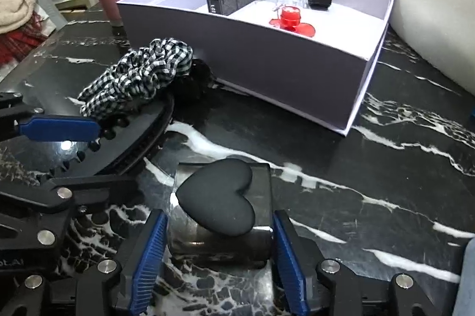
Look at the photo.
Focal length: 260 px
- the black heart depth value (centimeters): 10
- grip width for the black heart (centimeters): 3
